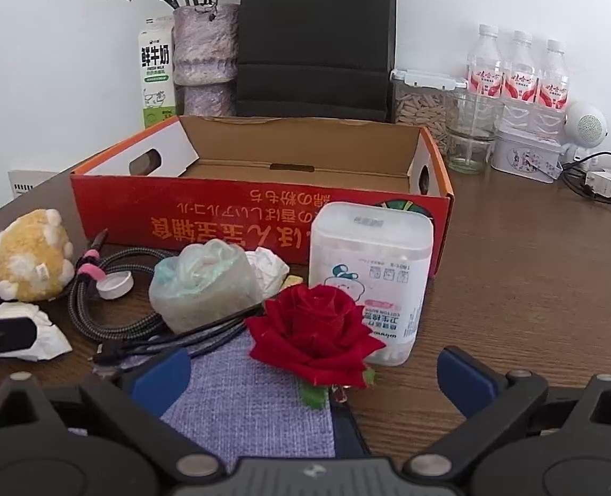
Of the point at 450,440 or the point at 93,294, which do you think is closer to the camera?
the point at 450,440

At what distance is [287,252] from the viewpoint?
1.026ft

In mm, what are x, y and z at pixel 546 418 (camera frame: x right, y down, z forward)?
(56, 39, 73)

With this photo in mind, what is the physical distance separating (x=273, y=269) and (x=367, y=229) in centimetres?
7.4

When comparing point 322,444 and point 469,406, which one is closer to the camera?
point 469,406

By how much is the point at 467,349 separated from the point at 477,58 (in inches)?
20.60

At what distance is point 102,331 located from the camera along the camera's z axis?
9.02 inches

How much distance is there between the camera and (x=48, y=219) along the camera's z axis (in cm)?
27.1

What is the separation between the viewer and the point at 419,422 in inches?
7.49

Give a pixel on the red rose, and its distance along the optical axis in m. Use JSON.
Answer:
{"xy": [315, 334], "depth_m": 0.163}

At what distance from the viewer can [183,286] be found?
0.701 ft

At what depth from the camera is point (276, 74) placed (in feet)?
1.99

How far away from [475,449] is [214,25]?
696 mm

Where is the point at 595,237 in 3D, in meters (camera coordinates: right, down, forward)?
(0.339, -0.014, 0.374)

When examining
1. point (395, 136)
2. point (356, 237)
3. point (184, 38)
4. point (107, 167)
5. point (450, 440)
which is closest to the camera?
point (450, 440)

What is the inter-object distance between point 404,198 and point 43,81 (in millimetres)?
1109

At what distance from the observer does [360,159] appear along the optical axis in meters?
0.49

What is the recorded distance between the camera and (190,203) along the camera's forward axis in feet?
0.99
